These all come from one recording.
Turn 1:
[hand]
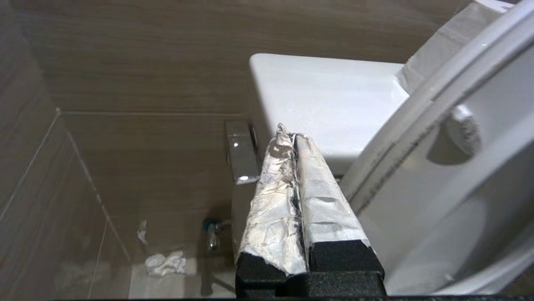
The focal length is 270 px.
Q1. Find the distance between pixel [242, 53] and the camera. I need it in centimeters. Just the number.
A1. 42.3

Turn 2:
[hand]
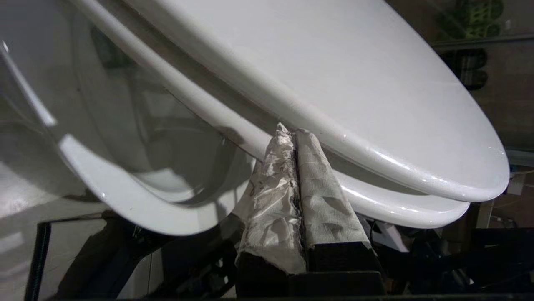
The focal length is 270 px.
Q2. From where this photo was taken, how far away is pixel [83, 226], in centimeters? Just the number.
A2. 68.8

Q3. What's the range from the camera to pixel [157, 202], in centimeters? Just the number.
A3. 39.0

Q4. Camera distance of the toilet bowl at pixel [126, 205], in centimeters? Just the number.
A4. 35.5

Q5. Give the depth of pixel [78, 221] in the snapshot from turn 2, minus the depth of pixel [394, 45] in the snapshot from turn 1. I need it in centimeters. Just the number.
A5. 21.8

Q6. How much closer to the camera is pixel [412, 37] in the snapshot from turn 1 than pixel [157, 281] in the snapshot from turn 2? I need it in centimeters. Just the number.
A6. 14.7

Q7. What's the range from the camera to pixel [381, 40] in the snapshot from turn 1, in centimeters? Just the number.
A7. 45.2

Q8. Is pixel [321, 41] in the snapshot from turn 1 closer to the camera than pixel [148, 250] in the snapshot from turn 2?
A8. yes

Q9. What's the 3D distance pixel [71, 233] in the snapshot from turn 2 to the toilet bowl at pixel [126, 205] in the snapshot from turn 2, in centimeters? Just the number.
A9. 45.4

